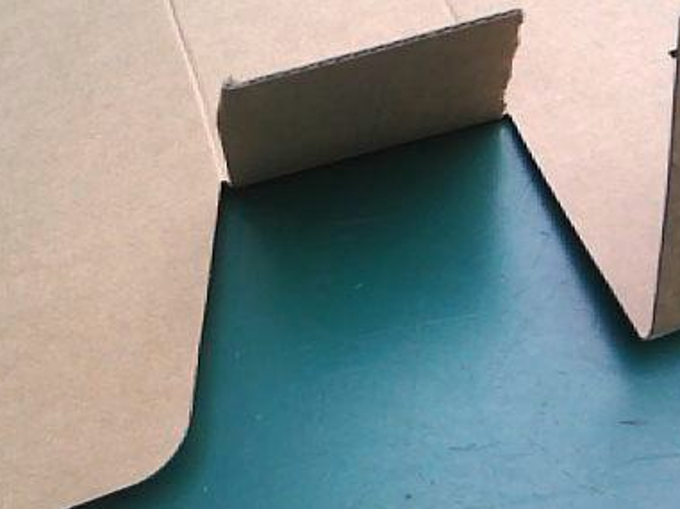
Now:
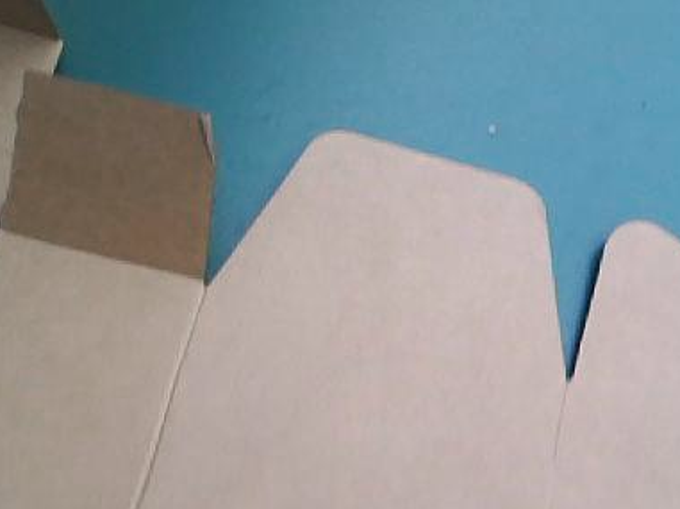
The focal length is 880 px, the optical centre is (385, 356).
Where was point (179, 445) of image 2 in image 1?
out of view
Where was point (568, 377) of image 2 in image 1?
out of view
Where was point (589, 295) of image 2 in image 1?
out of view
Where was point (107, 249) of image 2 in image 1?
out of view
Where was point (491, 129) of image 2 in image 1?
out of view
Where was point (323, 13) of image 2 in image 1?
out of view
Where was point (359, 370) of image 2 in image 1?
out of view
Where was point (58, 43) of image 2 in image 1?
out of view
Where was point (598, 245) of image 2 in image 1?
out of view
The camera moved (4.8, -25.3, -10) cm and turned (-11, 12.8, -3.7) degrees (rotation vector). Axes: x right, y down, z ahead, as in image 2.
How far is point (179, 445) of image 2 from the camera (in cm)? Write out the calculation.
In image 1: out of view, so can't triangulate
Depth by eye ≈ 40.2 cm
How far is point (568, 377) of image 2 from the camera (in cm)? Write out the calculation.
In image 1: out of view, so can't triangulate
Depth by eye ≈ 44.2 cm
